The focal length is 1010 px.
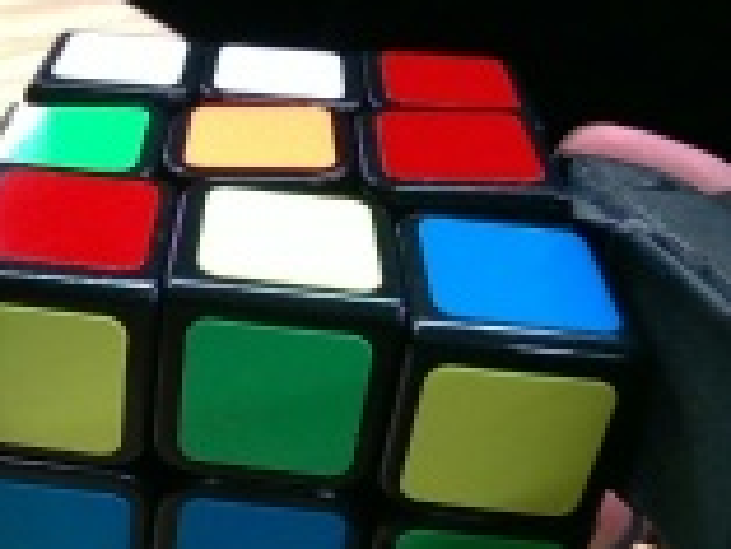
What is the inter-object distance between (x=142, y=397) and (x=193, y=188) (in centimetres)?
2.1

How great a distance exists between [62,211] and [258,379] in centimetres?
2.3

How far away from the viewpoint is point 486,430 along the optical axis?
0.282 ft

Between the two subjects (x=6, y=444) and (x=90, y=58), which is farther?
(x=90, y=58)

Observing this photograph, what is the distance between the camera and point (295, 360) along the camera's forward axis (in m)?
0.08

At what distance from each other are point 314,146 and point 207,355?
0.03 metres

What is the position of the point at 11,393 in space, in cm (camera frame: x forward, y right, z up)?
(8.3, -3.0, -1.0)

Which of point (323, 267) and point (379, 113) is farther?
point (379, 113)

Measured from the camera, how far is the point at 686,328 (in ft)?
0.27

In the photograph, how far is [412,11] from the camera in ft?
3.97

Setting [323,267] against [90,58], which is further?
[90,58]

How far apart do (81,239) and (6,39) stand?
416 mm

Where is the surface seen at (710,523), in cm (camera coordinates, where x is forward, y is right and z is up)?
(8.2, 2.5, -1.8)

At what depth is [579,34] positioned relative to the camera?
1.15 m

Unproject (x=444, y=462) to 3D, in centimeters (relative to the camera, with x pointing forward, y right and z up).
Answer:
(8.8, 0.6, -1.5)

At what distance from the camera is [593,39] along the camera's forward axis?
1.15m

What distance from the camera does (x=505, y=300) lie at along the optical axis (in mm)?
85

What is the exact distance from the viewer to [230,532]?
91mm

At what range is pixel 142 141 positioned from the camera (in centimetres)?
9.9

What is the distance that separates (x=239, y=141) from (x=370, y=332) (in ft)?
0.09

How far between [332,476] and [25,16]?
0.46 m
